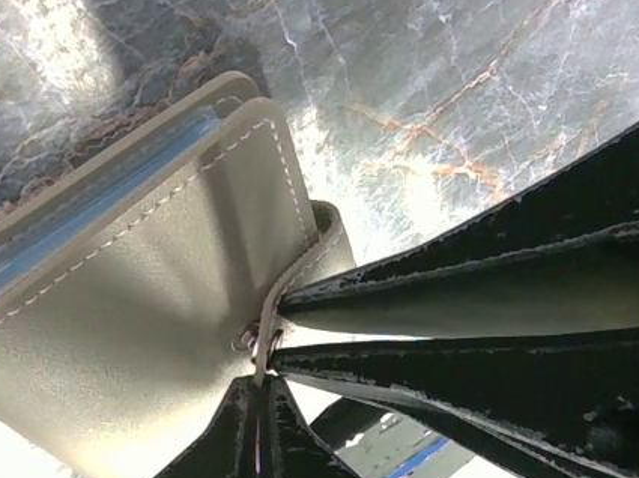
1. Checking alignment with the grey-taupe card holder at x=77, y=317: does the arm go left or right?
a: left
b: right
a: left
